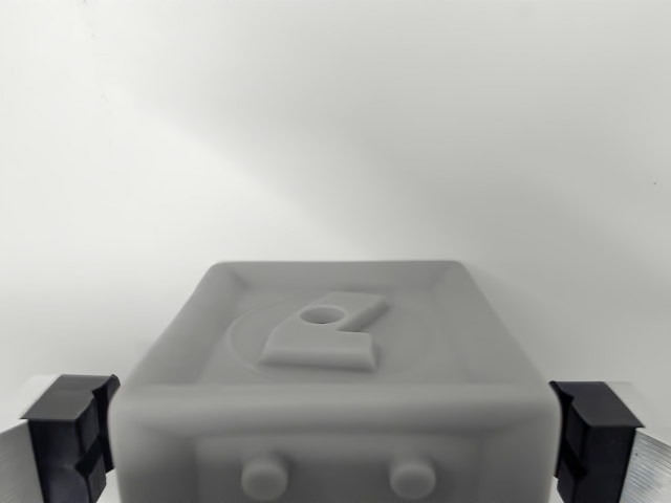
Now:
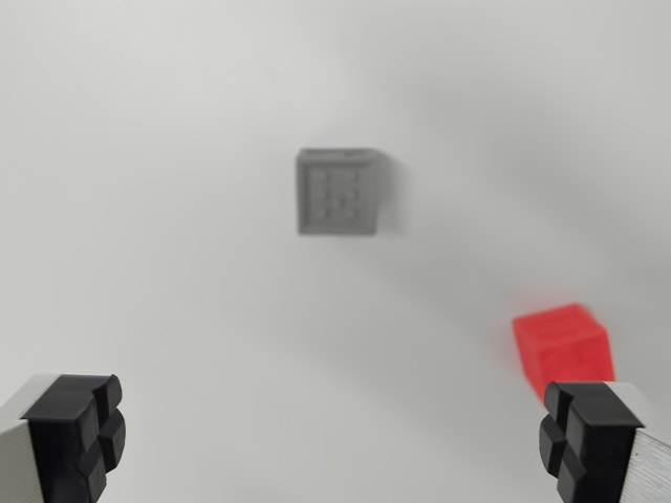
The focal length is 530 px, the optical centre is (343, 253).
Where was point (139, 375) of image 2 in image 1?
out of view
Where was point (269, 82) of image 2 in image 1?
[84, 24]
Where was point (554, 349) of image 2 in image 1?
out of view
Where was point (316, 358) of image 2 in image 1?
out of view
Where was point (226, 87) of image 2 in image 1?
out of view
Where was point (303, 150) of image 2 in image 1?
[219, 268]
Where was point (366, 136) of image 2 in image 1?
[441, 220]
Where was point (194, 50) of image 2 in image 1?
out of view
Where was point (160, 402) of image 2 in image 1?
out of view
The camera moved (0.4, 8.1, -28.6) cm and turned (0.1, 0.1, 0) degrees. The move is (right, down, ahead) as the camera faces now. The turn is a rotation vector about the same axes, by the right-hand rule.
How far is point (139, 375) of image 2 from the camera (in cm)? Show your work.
Same point in image 1: out of view, so can't triangulate
Depth by eye ≈ 45.7 cm
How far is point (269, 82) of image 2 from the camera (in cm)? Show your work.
Same point in image 1: (84, 24)
Lens distortion: small
Corrected for the turn = (84, 24) rotated by (-0.1, -0.1, 0) degrees = (83, 25)
Shift in x = 83 - 269 = -186 px
Pixels from centre = 83 - 343 = -260 px
Depth = (focal length × move right - pixels from centre × move ahead) / shift = (530 × 0.4 - (-260) × (-28.6)) / (-186) = (212 - 7436) / (-186) = -7224 / (-186) = 38.8 cm
